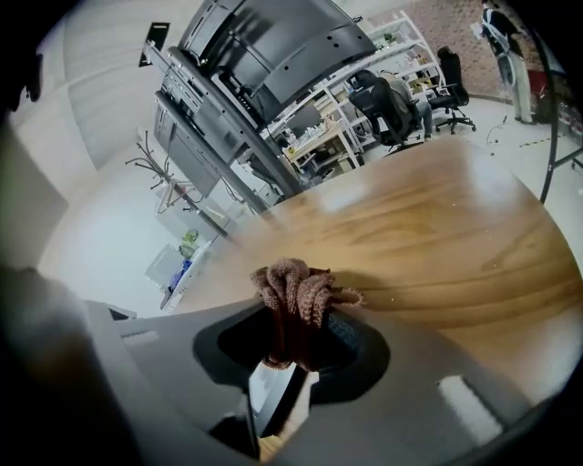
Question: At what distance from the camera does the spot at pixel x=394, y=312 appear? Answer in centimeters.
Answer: About 8.7 centimeters.

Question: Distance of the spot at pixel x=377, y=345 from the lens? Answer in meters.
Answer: Its depth is about 0.043 meters.

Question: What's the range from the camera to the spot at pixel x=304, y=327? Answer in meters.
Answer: It's about 0.079 meters away.

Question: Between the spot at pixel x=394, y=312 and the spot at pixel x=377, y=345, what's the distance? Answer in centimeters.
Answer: Somewhere around 6.5 centimeters.

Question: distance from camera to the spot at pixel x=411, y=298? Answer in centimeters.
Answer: Somewhere near 8.5 centimeters.

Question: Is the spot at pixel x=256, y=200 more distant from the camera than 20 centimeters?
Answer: Yes.

